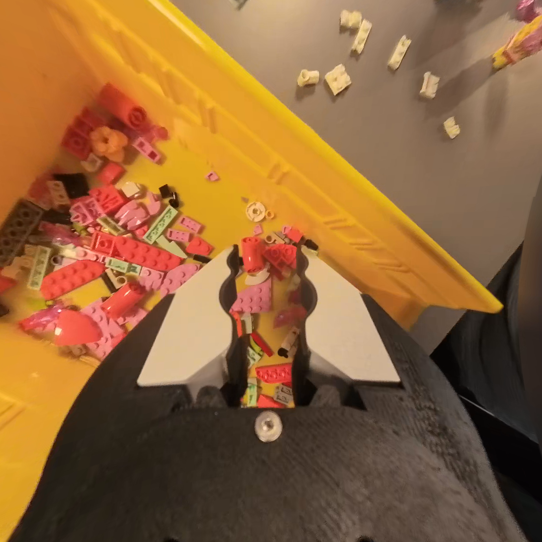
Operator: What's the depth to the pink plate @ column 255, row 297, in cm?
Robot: 19.4
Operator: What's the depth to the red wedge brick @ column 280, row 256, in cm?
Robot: 18.8
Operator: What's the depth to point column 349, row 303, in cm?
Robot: 9.0
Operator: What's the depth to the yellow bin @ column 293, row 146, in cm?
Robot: 9.9
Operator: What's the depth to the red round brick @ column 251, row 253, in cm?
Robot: 18.0
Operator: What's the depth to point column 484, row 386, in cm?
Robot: 30.1
